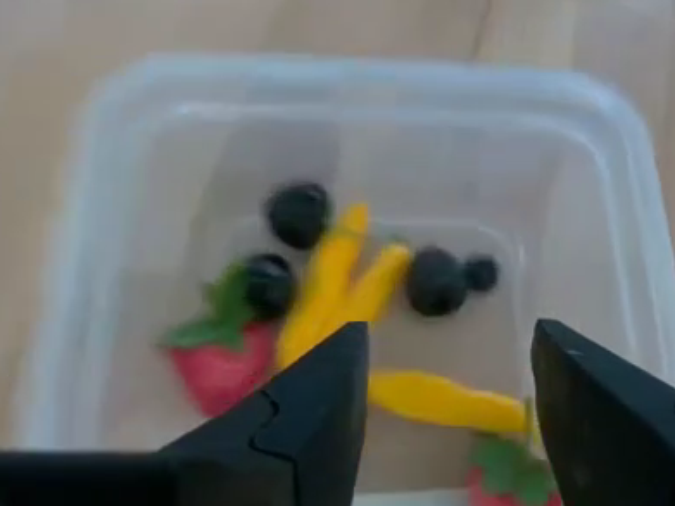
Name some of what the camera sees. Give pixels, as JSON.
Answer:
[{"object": "clear square tupperware", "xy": [363, 125]}]

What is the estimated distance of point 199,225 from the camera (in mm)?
214

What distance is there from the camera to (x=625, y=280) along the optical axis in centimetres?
16.4

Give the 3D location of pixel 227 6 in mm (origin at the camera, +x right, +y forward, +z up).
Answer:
(-47, 246, 106)

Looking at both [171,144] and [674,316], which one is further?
[171,144]

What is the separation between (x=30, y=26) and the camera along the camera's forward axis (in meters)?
0.243

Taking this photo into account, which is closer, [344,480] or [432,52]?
[344,480]

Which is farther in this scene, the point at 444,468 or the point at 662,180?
the point at 662,180

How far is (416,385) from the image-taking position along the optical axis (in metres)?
0.179

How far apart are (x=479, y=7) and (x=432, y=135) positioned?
0.096 metres

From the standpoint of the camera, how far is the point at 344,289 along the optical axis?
0.625 ft

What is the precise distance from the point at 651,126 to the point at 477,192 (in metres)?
0.088

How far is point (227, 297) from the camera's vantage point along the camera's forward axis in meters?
0.180

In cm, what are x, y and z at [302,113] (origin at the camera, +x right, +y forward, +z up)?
(-1.0, 17.6, 4.4)

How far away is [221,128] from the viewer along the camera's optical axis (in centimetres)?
17.7

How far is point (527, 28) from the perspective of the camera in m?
0.241

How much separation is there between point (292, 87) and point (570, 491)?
13.0 centimetres

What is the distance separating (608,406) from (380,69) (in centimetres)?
12.6
